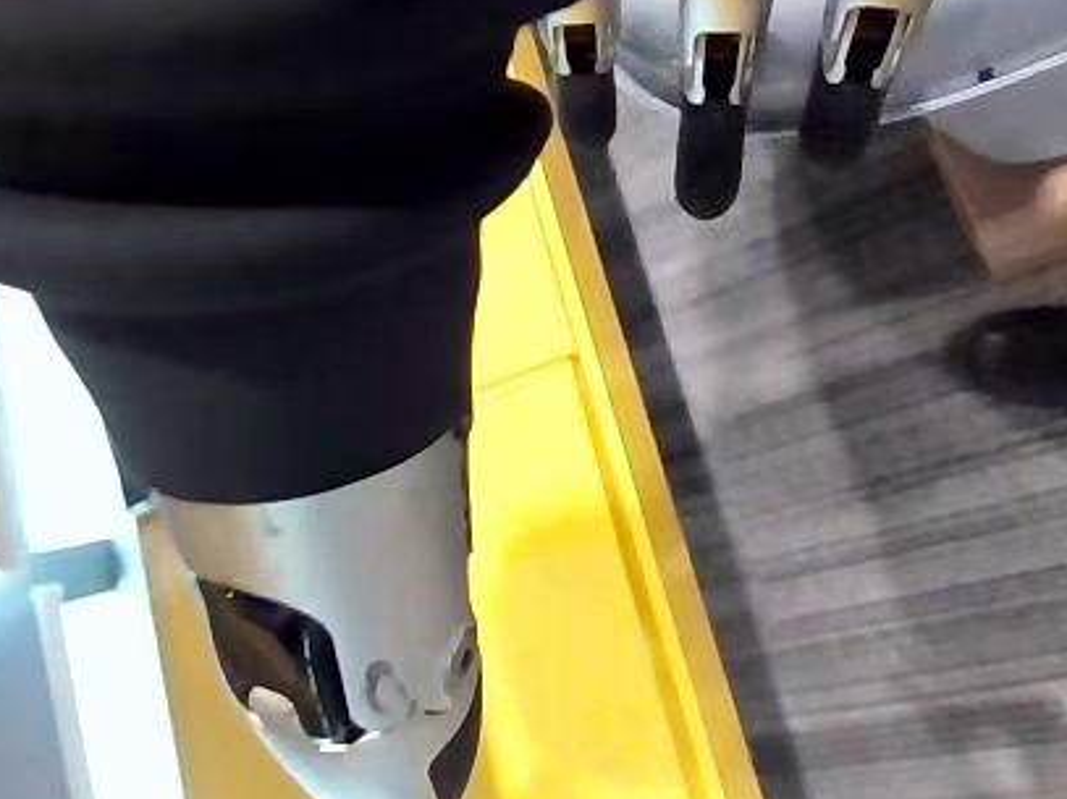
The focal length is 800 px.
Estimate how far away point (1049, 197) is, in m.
0.404
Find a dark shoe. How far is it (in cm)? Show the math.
Position in the image: (1047, 357)
Edges: (1053, 307), (1053, 407)
Size in pixels = 407 - 307 = 100 px
Physical size ~ 6.6 cm
Depth = focal length * physical size / size in pixels = 800 * 6.6 / 100 = 52.8 cm
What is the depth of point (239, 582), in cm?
6.4
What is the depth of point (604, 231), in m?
0.706
